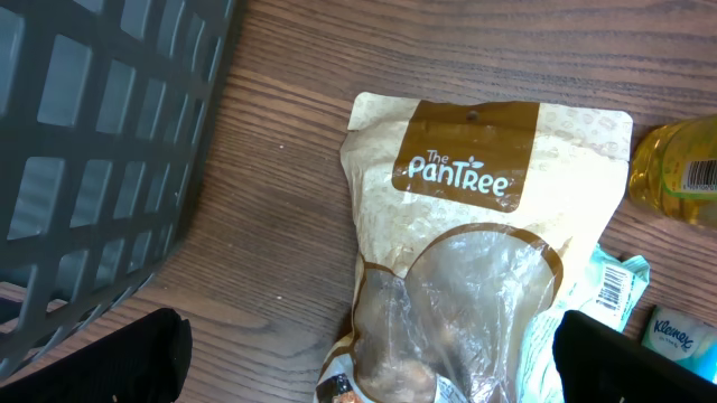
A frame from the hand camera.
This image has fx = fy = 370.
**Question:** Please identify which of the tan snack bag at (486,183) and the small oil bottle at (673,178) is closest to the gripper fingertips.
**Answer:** tan snack bag

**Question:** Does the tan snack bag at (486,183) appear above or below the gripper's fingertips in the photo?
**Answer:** above

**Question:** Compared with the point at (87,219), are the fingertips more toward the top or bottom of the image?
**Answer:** bottom

